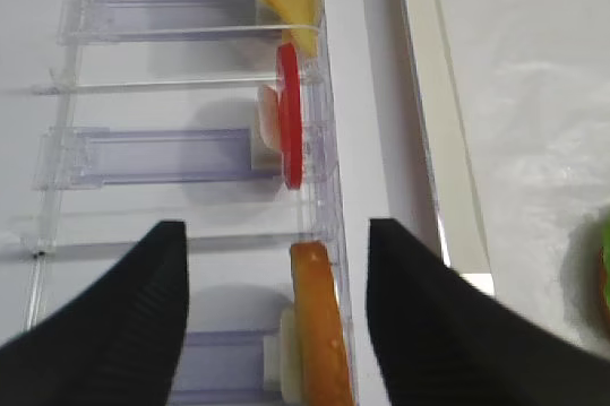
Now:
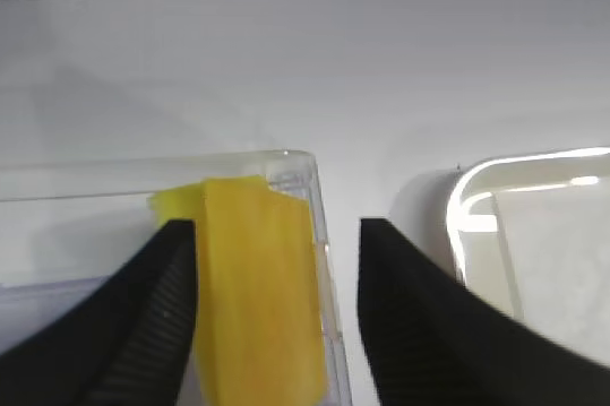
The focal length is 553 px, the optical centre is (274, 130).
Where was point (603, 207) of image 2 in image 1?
out of view
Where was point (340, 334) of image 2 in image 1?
[326, 41]
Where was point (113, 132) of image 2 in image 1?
out of view
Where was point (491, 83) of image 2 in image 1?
out of view
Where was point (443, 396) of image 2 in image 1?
on the gripper
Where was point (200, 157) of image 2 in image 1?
out of view
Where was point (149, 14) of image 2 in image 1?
out of view
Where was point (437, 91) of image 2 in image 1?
out of view
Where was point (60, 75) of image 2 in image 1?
out of view
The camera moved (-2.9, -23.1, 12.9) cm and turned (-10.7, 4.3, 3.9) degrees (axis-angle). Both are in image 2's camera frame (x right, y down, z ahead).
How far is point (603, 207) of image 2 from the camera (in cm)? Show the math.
Match in image 1: out of view, so can't triangulate
Depth by eye ≈ 27.1 cm
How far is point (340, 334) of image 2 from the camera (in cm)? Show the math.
Match in image 1: (326, 41)
Lens distortion: small
With the camera's turn undone = (326, 41) rotated by (10.7, -4.3, -3.9) degrees = (276, -71)
Disparity in y = -71 - 334 = -405 px
Pixels from centre = -71 - 130 = -201 px
Depth = (focal length · move down - pixels from centre · move ahead) / disparity = (553 · (-23.1) - (-201) · 12.9) / (-405) = (-12774.3 - (-2592.9)) / (-405) = -10181.4 / (-405) = 25.1 cm
